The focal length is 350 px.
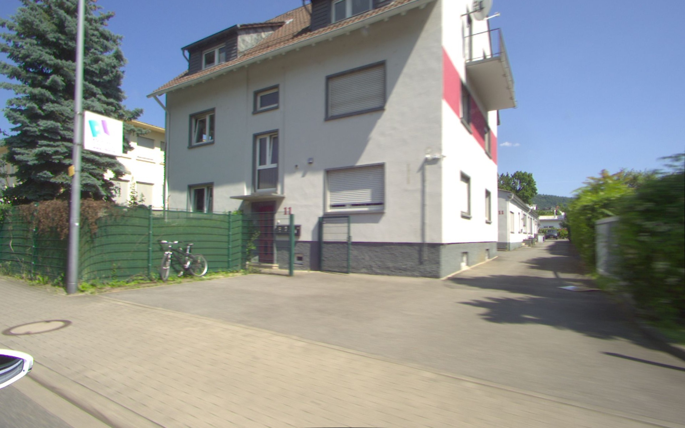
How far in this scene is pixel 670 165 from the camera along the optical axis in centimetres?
495

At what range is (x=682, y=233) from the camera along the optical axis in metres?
4.61

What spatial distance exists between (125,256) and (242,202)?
5560 mm

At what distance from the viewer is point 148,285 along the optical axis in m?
8.22

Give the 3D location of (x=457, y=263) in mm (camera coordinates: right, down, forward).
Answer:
(3578, 1292, 10915)

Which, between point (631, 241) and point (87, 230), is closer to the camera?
point (631, 241)

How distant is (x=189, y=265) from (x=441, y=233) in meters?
6.90

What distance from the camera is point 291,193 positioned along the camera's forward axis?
1237 cm

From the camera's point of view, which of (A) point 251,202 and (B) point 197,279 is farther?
(A) point 251,202

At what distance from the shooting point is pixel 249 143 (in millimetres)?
13619

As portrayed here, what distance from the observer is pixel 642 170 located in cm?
2704

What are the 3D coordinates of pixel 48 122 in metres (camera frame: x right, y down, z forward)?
(-10.78, -3.45, 12.81)

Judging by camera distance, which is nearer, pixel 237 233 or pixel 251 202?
pixel 237 233

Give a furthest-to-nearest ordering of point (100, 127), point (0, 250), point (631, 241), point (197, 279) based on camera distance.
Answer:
point (0, 250)
point (197, 279)
point (100, 127)
point (631, 241)

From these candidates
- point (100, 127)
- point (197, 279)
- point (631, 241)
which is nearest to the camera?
point (631, 241)

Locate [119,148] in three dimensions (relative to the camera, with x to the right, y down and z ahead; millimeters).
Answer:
(-5147, -1584, 8059)

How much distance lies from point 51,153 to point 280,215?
28.8ft

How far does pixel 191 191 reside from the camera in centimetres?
1542

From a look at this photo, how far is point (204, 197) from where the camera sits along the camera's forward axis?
53.3 feet

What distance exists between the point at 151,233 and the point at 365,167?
624 cm

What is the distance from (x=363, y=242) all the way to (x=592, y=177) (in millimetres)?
9921

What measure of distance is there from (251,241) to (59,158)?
7660mm

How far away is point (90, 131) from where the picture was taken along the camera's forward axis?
747 cm
